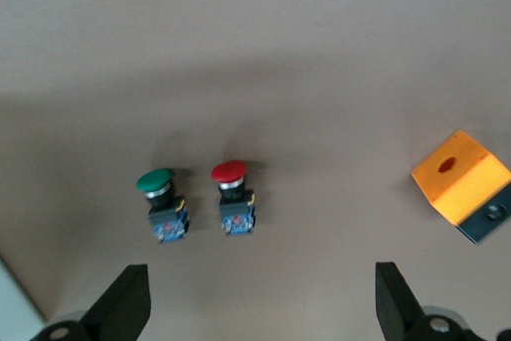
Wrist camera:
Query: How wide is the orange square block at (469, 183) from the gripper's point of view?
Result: 95 millimeters
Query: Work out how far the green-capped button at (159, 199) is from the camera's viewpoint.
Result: 423 millimeters
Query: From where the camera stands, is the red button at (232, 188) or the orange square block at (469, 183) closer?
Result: the orange square block
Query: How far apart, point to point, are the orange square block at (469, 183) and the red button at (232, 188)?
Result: 236 millimeters
